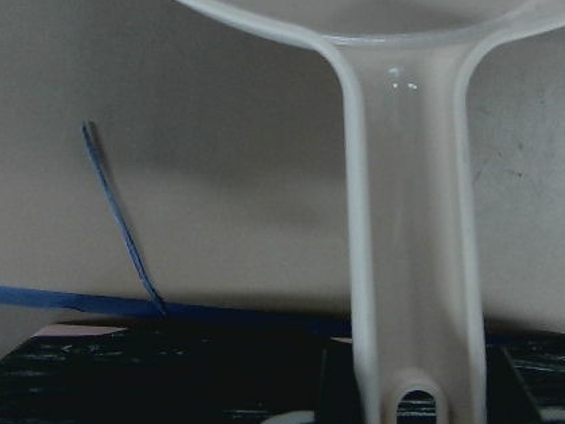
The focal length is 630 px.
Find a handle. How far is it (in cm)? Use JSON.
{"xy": [414, 282], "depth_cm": 15.5}
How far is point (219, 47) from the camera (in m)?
0.301
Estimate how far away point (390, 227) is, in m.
0.157
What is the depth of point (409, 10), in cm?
22.3
